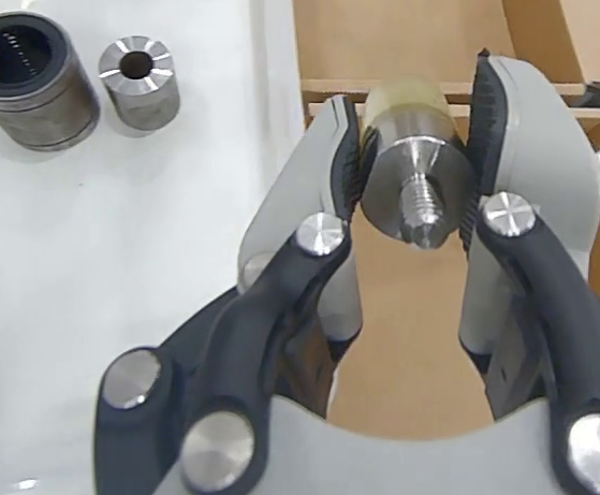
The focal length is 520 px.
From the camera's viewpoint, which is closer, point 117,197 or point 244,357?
point 244,357

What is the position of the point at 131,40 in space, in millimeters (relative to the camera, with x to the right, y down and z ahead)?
(-99, -117, 305)

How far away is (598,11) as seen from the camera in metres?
0.349

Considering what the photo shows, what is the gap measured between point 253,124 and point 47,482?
0.213 metres

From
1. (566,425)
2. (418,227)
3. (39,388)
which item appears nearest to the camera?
(566,425)

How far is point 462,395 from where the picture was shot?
0.333 m

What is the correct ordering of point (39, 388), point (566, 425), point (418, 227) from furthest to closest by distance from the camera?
point (39, 388) > point (418, 227) > point (566, 425)

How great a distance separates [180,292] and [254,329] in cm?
26.1

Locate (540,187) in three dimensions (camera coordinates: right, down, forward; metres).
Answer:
(0.044, -0.010, 0.092)

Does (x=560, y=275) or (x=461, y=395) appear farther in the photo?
(x=461, y=395)

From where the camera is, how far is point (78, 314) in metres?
0.328

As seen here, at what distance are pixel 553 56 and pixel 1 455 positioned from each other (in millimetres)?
398

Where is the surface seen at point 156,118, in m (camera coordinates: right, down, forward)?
(-0.090, -0.078, 0.335)

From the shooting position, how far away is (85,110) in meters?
0.324

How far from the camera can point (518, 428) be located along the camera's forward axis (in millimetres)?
64

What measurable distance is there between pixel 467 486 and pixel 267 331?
34 mm

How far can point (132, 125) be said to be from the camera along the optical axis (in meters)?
0.341

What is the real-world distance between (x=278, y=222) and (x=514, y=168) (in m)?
0.045

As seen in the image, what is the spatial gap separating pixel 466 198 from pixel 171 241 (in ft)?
0.840

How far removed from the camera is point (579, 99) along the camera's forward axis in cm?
31.3

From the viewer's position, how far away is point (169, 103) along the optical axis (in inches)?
12.93

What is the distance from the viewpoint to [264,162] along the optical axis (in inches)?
13.84

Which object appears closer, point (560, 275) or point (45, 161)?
point (560, 275)
